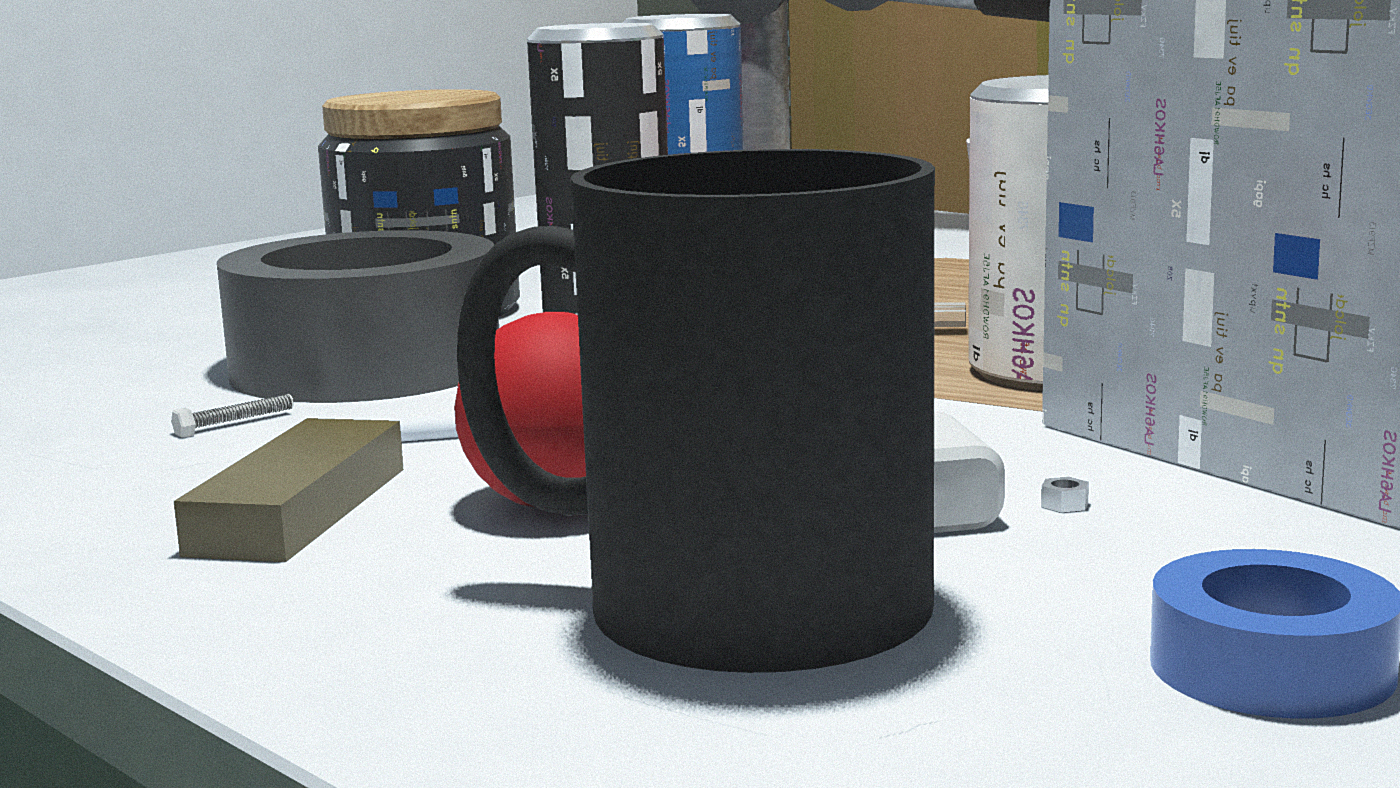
**Question:** dist the block at (x=288, y=490) to the nut at (x=1065, y=494)? Roughly is fine. Spell it out.
**Answer:** Twenty-two centimetres.

**Question:** In this image, which is closer: the surface at (x=731, y=734) or the block at (x=288, y=490)?
**Answer:** The surface at (x=731, y=734).

**Question:** Where along the depth axis is the surface at (x=678, y=8), counting from the camera? Roughly is fine. Spell it out.
**Answer:** Four hundred seventy-one centimetres.

**Question:** Checking: how far is the nut at (x=1065, y=494) from my camera right now? Roughly is fine. Spell it out.
**Answer:** Fifty centimetres.

**Question:** Given the surface at (x=1135, y=260) and the surface at (x=288, y=233), return the one farther from the camera.
**Answer:** The surface at (x=288, y=233).

**Question:** Let me know the depth of the surface at (x=1278, y=57). Roughly is fine. Spell it out.
**Answer:** Forty-nine centimetres.

**Question:** what is distance of the surface at (x=986, y=538) to the camera
Roughly is fine. Spell it out.
**Answer:** Forty-eight centimetres.

